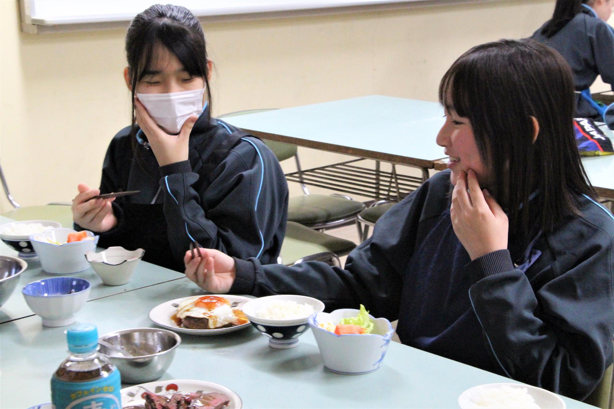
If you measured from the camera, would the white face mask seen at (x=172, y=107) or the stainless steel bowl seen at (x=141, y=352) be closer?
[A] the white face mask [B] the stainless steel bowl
B
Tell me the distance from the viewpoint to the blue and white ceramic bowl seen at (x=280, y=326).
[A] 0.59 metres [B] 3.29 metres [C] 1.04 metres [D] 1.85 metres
D
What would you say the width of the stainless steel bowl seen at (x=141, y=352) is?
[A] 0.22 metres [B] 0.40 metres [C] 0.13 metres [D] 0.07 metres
C
